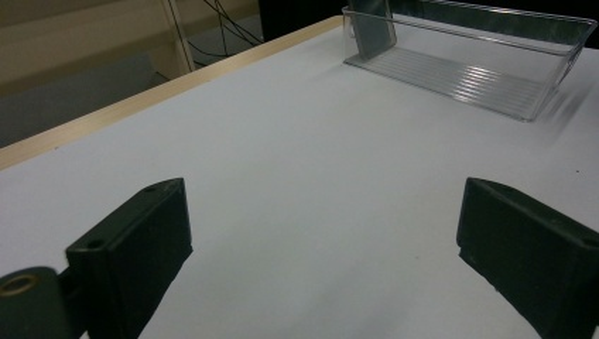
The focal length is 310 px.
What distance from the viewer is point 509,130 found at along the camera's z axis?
1.058 feet

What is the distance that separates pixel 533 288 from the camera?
6.9 centimetres

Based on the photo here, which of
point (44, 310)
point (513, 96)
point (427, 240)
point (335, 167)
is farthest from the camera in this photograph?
point (513, 96)

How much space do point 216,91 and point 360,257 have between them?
1.009 feet

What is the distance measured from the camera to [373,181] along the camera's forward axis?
0.908ft

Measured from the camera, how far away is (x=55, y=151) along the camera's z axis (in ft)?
1.093

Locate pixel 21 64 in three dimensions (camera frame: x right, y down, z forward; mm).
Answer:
(-1116, -423, 1225)

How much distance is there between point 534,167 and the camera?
28.0cm

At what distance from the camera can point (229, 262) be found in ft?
0.730

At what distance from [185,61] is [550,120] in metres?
1.709

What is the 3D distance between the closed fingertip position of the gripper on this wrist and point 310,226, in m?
0.135

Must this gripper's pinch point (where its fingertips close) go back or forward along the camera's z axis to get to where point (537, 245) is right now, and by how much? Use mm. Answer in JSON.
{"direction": "back", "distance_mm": 47}

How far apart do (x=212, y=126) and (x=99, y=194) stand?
134mm

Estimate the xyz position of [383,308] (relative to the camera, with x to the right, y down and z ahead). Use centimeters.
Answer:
(5.3, 8.8, 19.3)

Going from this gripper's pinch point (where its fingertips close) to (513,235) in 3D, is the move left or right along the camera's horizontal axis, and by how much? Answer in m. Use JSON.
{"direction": "right", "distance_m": 0.042}

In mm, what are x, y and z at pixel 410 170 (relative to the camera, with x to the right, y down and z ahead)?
(103, 1, 286)

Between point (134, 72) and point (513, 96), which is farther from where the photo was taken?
point (134, 72)

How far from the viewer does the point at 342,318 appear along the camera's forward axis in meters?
0.189

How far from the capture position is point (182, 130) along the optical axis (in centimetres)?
35.3

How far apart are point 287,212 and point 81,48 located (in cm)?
154.7

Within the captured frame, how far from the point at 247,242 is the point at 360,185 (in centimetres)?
11.0

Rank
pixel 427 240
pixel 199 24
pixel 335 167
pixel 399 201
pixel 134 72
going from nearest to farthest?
pixel 427 240, pixel 399 201, pixel 335 167, pixel 199 24, pixel 134 72

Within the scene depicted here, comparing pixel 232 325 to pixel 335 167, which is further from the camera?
pixel 335 167

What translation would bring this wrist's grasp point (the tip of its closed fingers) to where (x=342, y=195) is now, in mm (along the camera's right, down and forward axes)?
(28, 15, 153)

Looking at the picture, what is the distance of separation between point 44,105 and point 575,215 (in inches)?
89.94

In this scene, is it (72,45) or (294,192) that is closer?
(294,192)

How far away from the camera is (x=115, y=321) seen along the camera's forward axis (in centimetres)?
6.3
